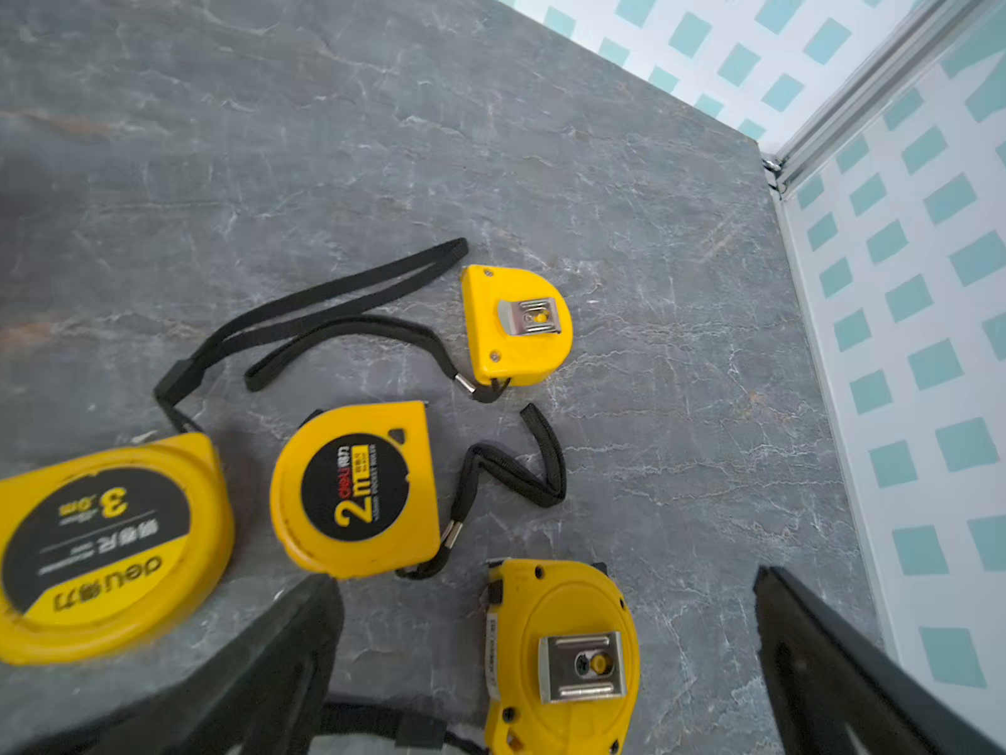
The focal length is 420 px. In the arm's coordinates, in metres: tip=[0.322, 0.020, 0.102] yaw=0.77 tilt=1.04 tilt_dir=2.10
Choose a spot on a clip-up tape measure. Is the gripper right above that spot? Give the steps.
Clip-up tape measure: at (563, 659)
Spot straight below the gripper: (458, 620)
Offset right in the image ≈ 0.033 m
Offset up in the image ≈ -0.012 m
Image right, in the arm's axes = (cos(yaw), sin(yaw)) = (cos(0.77), sin(0.77)) = (0.718, 0.696)
Image up, in the arm's axes = (-sin(yaw), cos(yaw)) = (-0.696, 0.718)
Move = offset right · image right + offset up · image up = 0.033 · (0.718, 0.696) + (-0.012) · (-0.696, 0.718) = (0.032, 0.014) m
New position = tip + move = (0.322, 0.020) + (0.032, 0.014) = (0.354, 0.034) m
Distance to move = √(0.032² + 0.014²) = 0.035 m
Lined up (within 0.02 m)? 0.035 ≥ 0.02, so no
